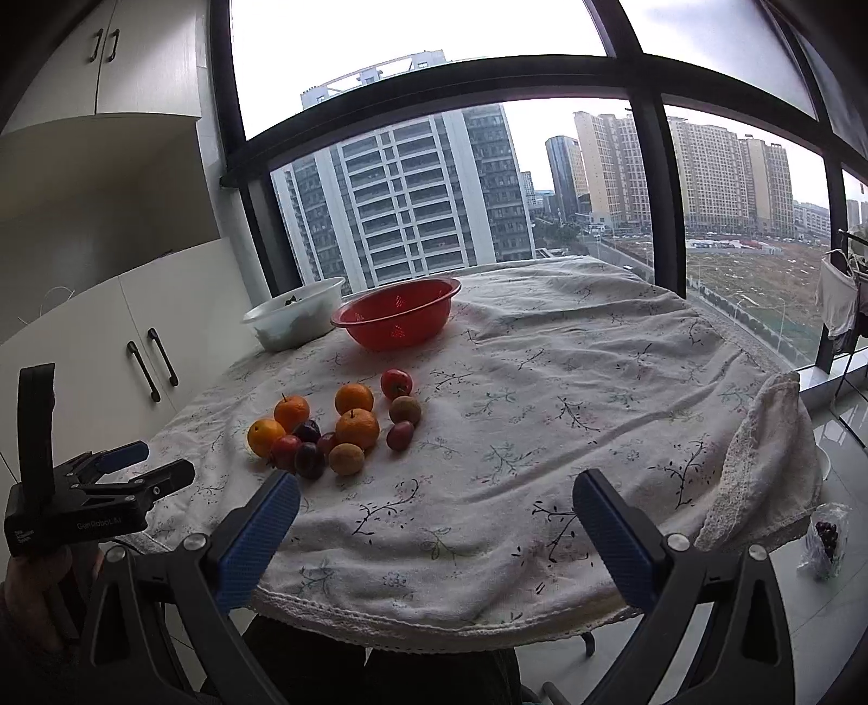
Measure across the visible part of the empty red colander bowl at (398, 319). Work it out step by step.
Actual size ≈ 14.9 cm
Edges: (347, 332), (451, 300)
Size in the image = √((451 − 347)² + (332 − 300)²) = 109 px
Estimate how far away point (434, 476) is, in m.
0.228
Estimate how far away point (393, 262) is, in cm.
96.1
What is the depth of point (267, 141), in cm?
67.9
